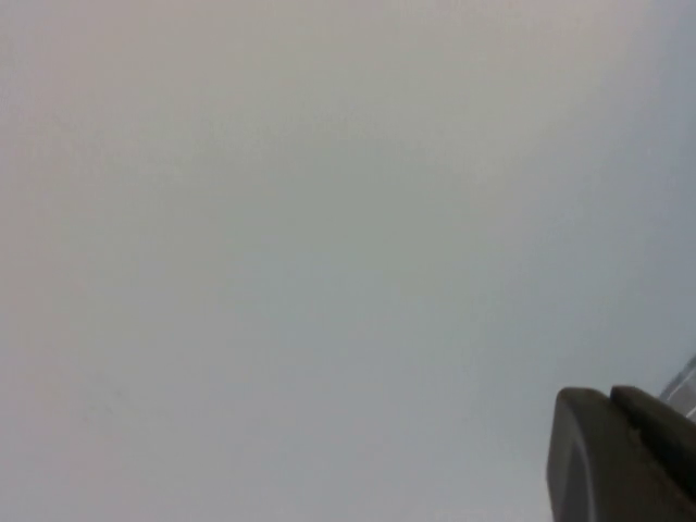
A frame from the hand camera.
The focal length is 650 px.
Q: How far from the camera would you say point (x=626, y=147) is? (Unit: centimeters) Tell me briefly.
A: In camera coordinates, point (x=626, y=147) has a depth of 50.3 centimeters.
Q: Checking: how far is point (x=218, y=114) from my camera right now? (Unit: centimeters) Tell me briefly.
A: Looking through the camera, point (x=218, y=114) is about 50.5 centimeters away.
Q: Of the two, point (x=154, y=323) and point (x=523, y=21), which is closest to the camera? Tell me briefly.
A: Between point (x=154, y=323) and point (x=523, y=21), the one more in the foreground is point (x=523, y=21).
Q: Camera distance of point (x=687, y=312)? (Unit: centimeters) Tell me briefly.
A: Looking through the camera, point (x=687, y=312) is about 53.9 centimeters away.
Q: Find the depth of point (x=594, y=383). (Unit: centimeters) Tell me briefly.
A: From where the picture was taken, point (x=594, y=383) is about 56.5 centimeters away.
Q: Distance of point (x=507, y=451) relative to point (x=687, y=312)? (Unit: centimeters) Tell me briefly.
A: A straight line from point (x=687, y=312) to point (x=507, y=451) would be 19.3 centimeters long.
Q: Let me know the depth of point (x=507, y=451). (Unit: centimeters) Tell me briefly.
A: Point (x=507, y=451) appears at a camera distance of 59.3 centimeters.
